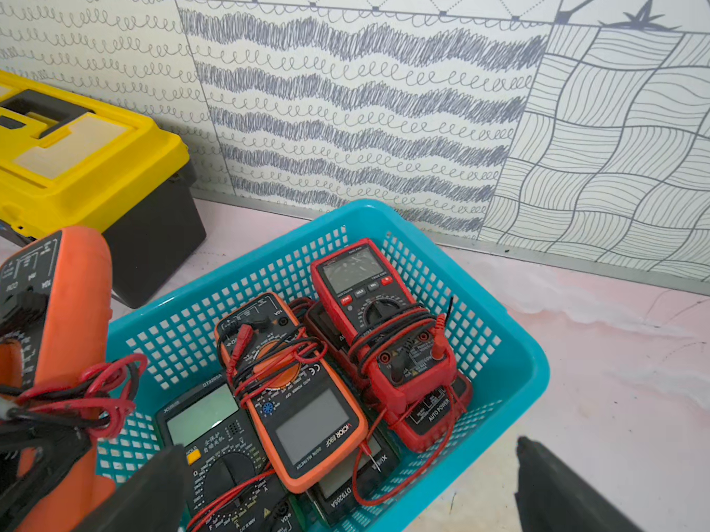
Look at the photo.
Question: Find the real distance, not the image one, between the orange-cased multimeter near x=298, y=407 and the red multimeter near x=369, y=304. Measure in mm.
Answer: Just about 108 mm.

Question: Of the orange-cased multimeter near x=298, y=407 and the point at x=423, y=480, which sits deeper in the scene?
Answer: It would be the orange-cased multimeter near x=298, y=407.

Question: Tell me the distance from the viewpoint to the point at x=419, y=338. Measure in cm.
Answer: 31.3 cm from the camera.

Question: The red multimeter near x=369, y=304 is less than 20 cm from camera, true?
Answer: No

